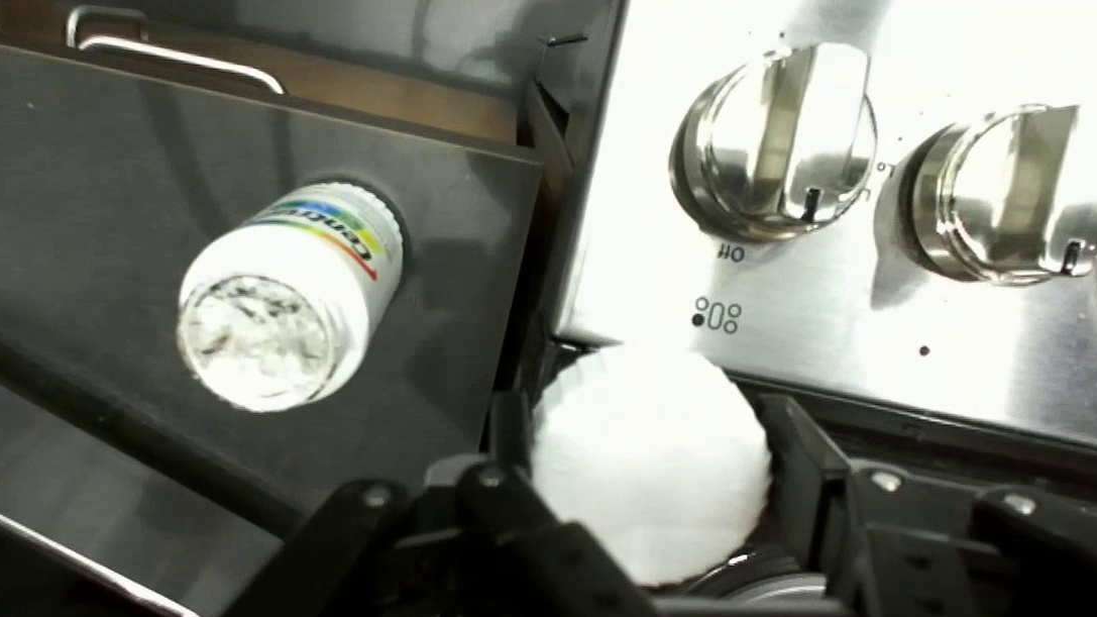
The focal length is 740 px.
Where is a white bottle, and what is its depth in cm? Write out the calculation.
Pixel: (279, 304)
Edge pixels: (246, 221), (348, 380)
Span in pixels = √((348 − 246)² + (380 − 221)²) = 189 px
Physical span ≈ 5.2 cm
Depth = focal length × physical span ÷ span in pixels = 740 × 5.2 ÷ 189 = 20.4 cm
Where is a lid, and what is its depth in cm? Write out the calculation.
Pixel: (647, 474)
Edge pixels: (556, 375), (749, 535)
Span in pixels = √((749 − 556)² + (535 − 375)²) = 251 px
Physical span ≈ 5.4 cm
Depth = focal length × physical span ÷ span in pixels = 740 × 5.4 ÷ 251 = 15.9 cm
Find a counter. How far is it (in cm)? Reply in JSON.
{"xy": [69, 152], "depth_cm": 28.0}
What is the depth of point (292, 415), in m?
0.321
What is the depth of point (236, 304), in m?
0.194
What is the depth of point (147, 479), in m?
0.301
